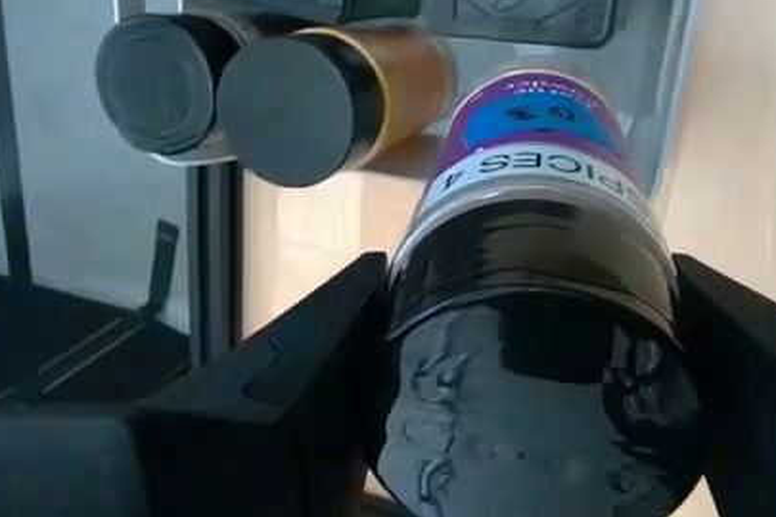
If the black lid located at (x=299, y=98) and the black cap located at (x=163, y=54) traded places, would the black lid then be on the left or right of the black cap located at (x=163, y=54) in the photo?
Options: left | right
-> left
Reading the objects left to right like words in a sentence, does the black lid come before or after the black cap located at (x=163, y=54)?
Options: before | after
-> after
